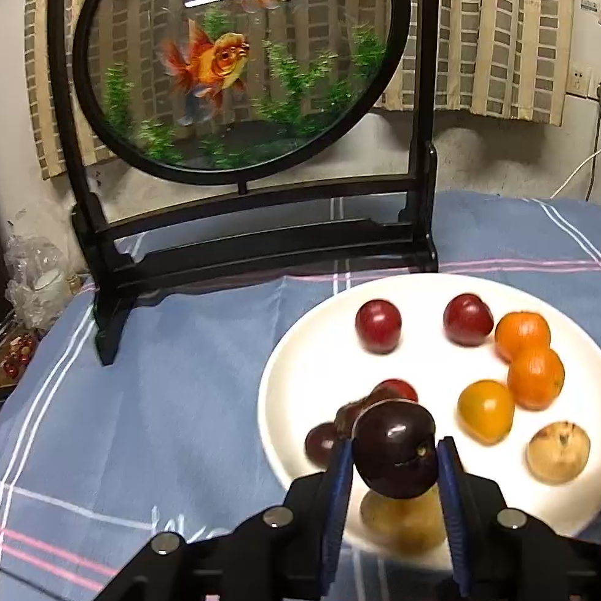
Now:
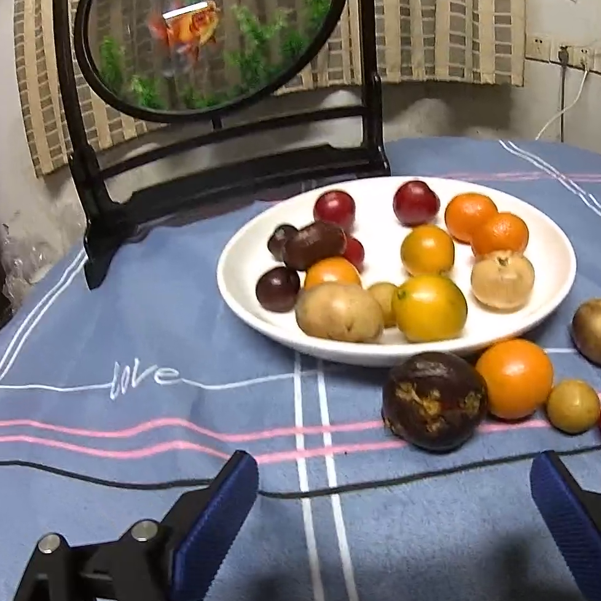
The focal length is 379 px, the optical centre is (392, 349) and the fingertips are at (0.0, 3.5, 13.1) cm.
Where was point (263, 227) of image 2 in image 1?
[299, 342]
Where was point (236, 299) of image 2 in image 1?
[281, 455]
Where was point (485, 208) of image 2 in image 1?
[539, 331]
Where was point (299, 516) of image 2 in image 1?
out of view
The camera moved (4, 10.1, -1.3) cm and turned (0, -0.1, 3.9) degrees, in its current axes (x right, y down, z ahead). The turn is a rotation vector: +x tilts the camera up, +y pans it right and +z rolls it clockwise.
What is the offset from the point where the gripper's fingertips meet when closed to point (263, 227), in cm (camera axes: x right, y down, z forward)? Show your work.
Match in image 1: (299, 342)
Lens distortion: too large to triangulate
Estimated depth ≈ 29.8 cm
Right of the camera ≈ -11.0 cm
Down from the camera ≈ -10.4 cm
From the fingertips = (right, down, depth) − fingertips = (-11.0, -10.4, 29.8) − (0.0, 3.5, 13.1) = (-11.0, -13.9, 16.7) cm
Between the fingers? no
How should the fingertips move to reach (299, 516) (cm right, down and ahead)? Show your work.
Match in image 1: out of view, so can't triangulate
Estimated depth ≈ 14.8 cm
Right of the camera ≈ -4.0 cm
Down from the camera ≈ 7.2 cm
From the fingertips = (right, down, depth) − fingertips = (-4.0, 7.2, 14.8) − (0.0, 3.5, 13.1) = (-4.0, 3.7, 1.7) cm
Between the fingers? no
